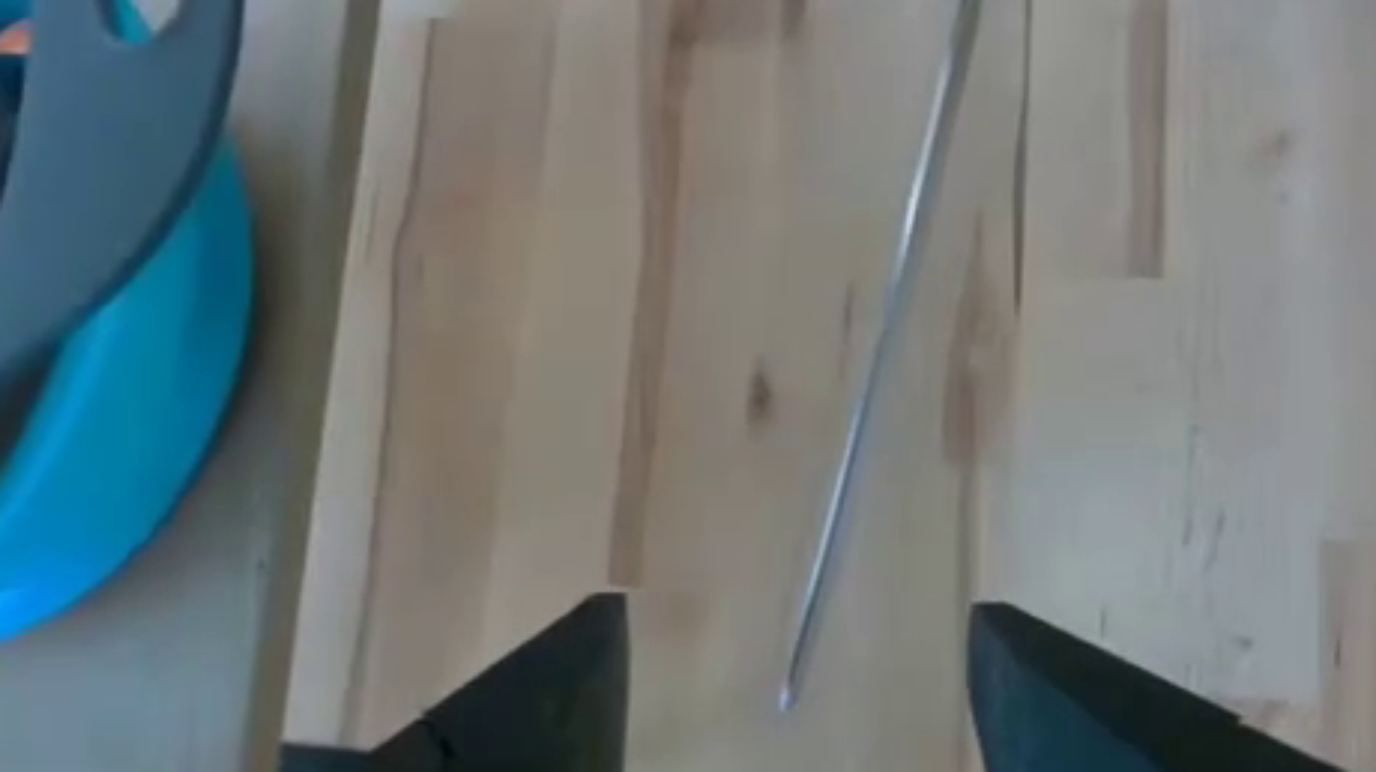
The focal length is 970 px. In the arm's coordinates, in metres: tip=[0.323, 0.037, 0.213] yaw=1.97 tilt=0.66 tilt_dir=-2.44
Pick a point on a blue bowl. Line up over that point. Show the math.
Blue bowl: pixel (100, 465)
Spot straight below the gripper: (898, 703)
Offset right in the picture ≈ -0.123 m
Offset up in the picture ≈ 0.035 m
Picture right, in the arm's axes = (cos(yaw), sin(yaw)) = (cos(1.97), sin(1.97)) = (-0.389, 0.921)
Picture up, in the arm's axes = (-sin(yaw), cos(yaw)) = (-0.921, -0.389)
Move = offset right × picture right + offset up × picture up = -0.123 × (-0.389, 0.921) + 0.035 × (-0.921, -0.389) = (0.016, -0.127) m
New position = tip + move = (0.323, 0.037) + (0.016, -0.127) = (0.339, -0.090) m
Distance to move = √(0.016² + (-0.127)²) = 0.128 m
Lined up before moving (within 0.02 m)? 0.128 ≥ 0.02, so no
